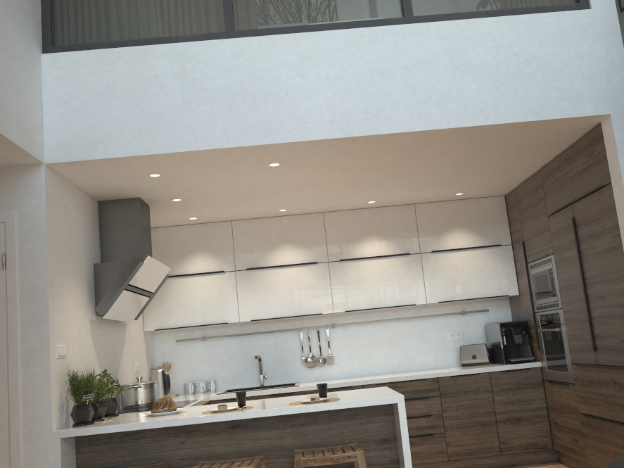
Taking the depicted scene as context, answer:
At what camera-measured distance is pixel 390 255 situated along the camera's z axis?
5756 millimetres

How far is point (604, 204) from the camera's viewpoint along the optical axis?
4.00m

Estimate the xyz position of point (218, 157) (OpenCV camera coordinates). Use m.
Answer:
(-0.59, -0.48, 3.95)

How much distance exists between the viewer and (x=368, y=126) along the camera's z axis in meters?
3.81

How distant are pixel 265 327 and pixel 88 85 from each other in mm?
2925

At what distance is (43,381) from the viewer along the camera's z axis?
11.6 ft

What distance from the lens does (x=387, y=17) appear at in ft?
13.1

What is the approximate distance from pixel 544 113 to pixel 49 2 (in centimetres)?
316

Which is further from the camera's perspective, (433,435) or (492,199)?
(492,199)

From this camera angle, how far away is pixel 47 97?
151 inches

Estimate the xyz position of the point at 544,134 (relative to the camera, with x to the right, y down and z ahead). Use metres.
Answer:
(1.54, -0.66, 4.13)

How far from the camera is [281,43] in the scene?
3899mm

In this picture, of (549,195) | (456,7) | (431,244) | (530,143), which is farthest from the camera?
(431,244)

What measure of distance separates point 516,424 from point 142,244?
11.2ft

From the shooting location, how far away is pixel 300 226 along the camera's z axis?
5.81 meters

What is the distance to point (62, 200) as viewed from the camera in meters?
3.98

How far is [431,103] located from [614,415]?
240 centimetres

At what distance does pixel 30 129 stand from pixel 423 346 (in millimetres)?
3928

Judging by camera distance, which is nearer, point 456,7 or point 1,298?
point 1,298

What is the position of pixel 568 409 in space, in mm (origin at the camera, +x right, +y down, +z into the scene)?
(2013, 1379, 4833)

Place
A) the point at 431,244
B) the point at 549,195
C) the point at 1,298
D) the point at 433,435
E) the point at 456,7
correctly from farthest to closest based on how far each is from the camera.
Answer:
the point at 431,244
the point at 433,435
the point at 549,195
the point at 456,7
the point at 1,298

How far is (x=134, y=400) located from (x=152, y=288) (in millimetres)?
885
